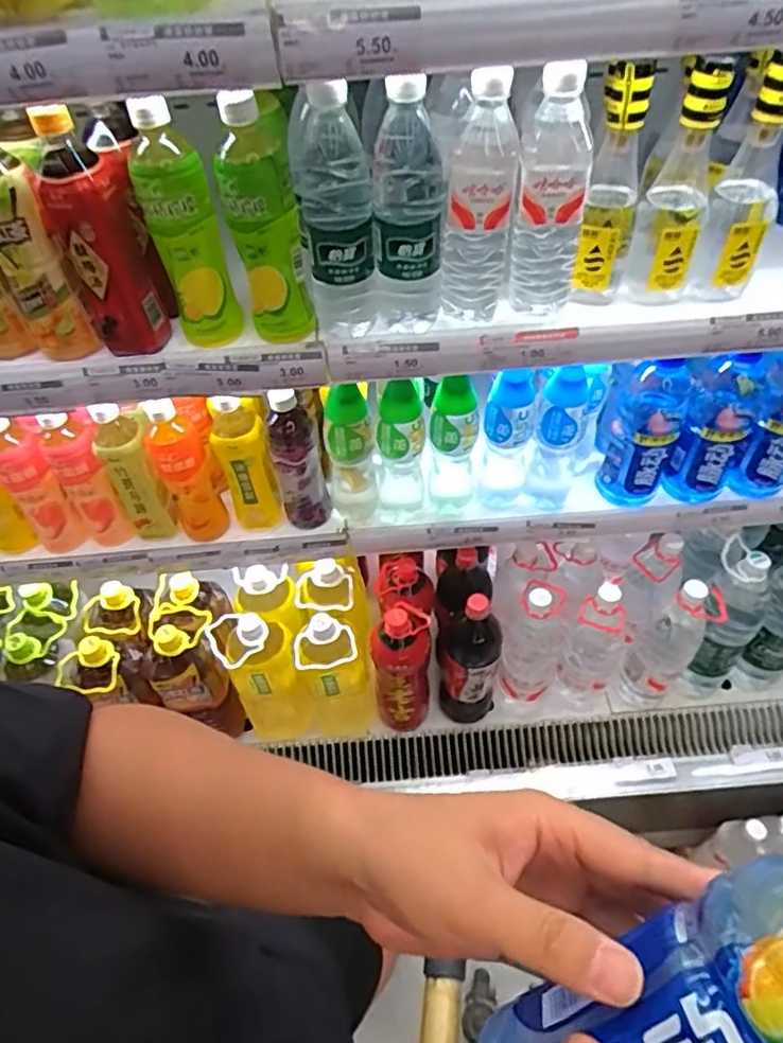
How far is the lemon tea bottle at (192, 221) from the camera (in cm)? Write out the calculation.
Opposite edges: (145, 97), (217, 347)
Real size ≈ 24.5 cm
Apparent size = sqrt((217 - 145)^2 + (347 - 97)^2) = 260 px
Focal length ≈ 630 px
Distance from the camera = focal length * real size / apparent size = 630 * 24.5 / 260 = 59.4 cm
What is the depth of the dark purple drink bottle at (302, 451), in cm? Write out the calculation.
Opposite edges: (284, 389), (309, 530)
Real size ≈ 18.8 cm
Apparent size = sqrt((309 - 284)^2 + (530 - 389)^2) = 143 px
Distance from the camera = focal length * real size / apparent size = 630 * 18.8 / 143 = 82.8 cm
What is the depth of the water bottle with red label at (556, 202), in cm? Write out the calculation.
Opposite edges: (573, 59), (537, 314)
Real size ≈ 24.5 cm
Apparent size = sqrt((573 - 537)^2 + (314 - 59)^2) = 258 px
Distance from the camera = focal length * real size / apparent size = 630 * 24.5 / 258 = 59.8 cm
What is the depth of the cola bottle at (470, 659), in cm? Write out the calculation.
Opposite edges: (475, 593), (462, 723)
Real size ≈ 20.9 cm
Apparent size = sqrt((475 - 462)^2 + (723 - 593)^2) = 131 px
Distance from the camera = focal length * real size / apparent size = 630 * 20.9 / 131 = 100.5 cm
